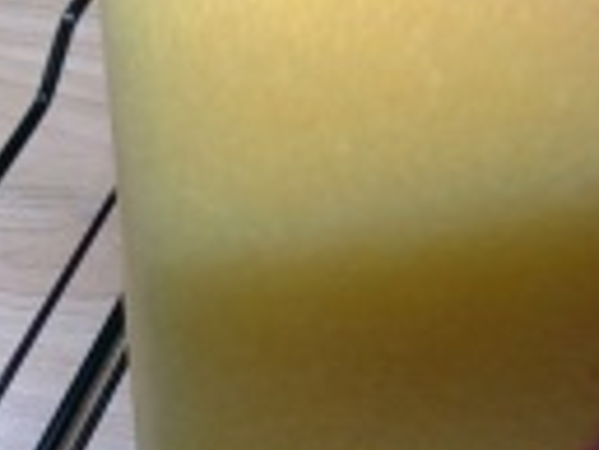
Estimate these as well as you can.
Query: How much distance separates the camera from the sponge near (383, 280)? I need it in centimetres. Just the number.
Result: 4.6
Query: I need to know which of pixel (20, 160) and pixel (183, 44) is farther from the camera.
Result: pixel (20, 160)
Query: Say how far the sponge near (383, 280) is from pixel (62, 303). I need it in centimetres. Just the number.
Result: 18.5
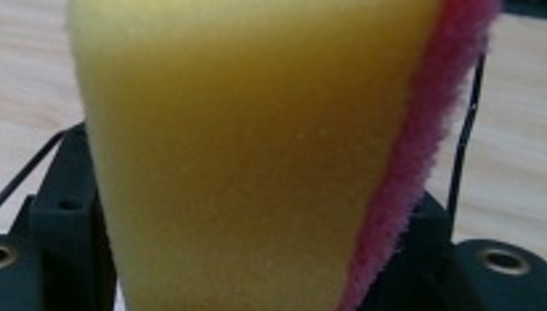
Query: How much distance separates the camera from the sponge near (256, 134)? I need it in centimetres. Just the number.
Result: 4.6
Query: I need to know which of pixel (545, 51) and pixel (227, 139) is farther from the camera.
Result: pixel (545, 51)
Query: Say how far pixel (227, 139) is from the sponge near (256, 134). I need it in centimetres. Just the number.
Result: 0.2
